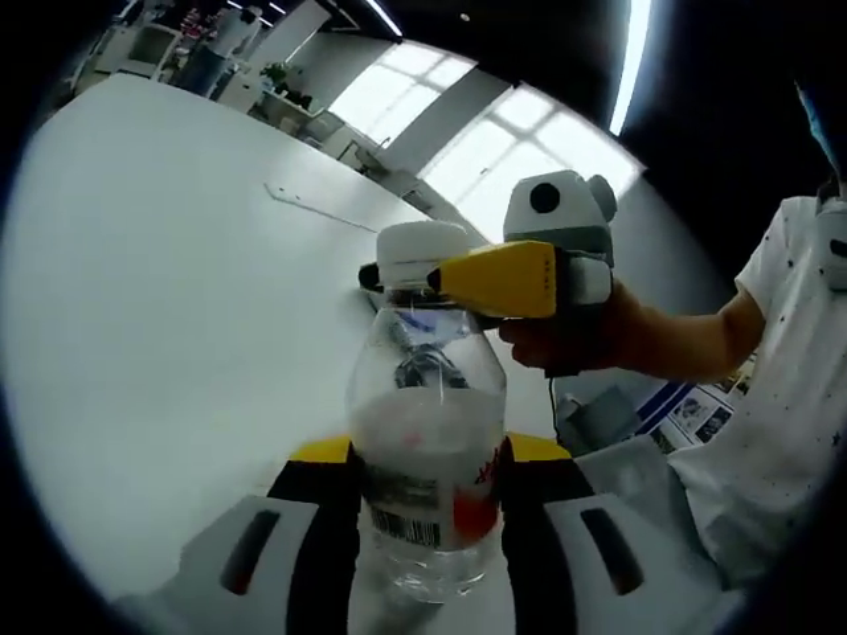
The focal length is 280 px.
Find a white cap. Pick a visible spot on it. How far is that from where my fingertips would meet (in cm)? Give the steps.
Where the fingertips would meet: pixel (425, 421), depth ≈ 12.4 cm
White cap: pixel (410, 248), depth ≈ 8.4 cm
Forward = object depth - fingertip depth = 8.4 - 12.4 = -4.0 cm
Right of the fingertips ≈ -0.4 cm
Down from the fingertips ≈ -7.1 cm
Total distance = √(forward² + right² + down²) = √((-4.0)² + (-0.4)² + (-7.1)²) = 8.2 cm
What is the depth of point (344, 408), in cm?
18.8
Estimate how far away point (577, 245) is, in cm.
15.9
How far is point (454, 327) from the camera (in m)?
0.085
